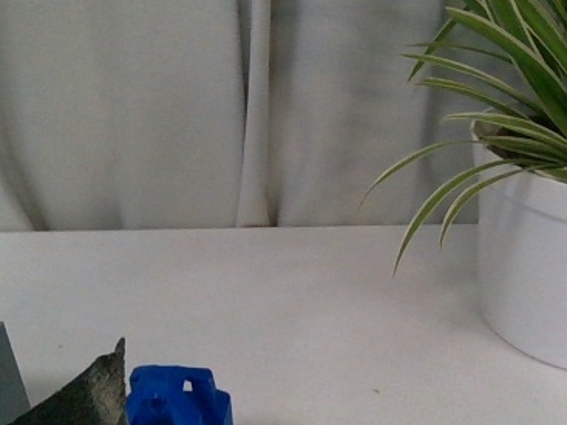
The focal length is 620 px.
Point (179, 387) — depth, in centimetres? 24.6 cm from the camera.
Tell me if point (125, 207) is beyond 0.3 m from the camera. Yes.
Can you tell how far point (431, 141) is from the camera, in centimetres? It's 53.3 cm away.
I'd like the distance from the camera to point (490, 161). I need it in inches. I'd estimate 13.9 in.
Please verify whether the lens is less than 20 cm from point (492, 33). No.
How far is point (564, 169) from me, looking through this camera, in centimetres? It's about 32.7 cm away.
